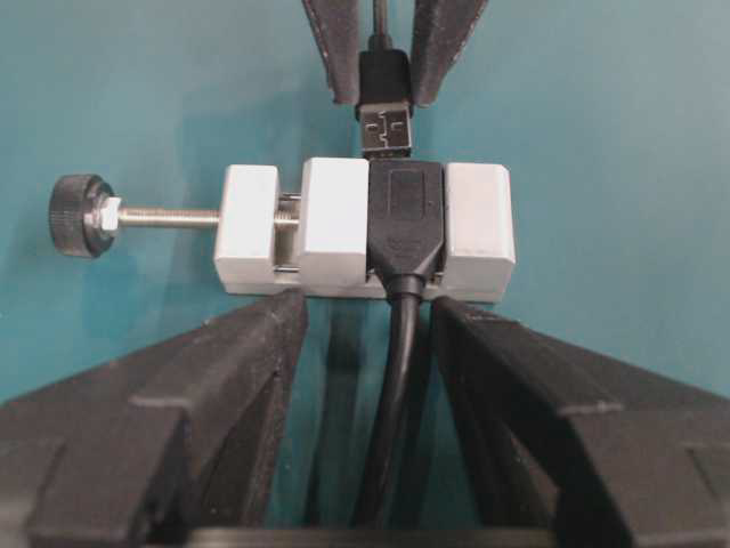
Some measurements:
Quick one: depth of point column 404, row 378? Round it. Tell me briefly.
Close to 0.14m.

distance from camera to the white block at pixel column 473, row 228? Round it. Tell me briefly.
I'd say 0.15m.

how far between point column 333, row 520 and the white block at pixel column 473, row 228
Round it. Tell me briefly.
About 0.06m.

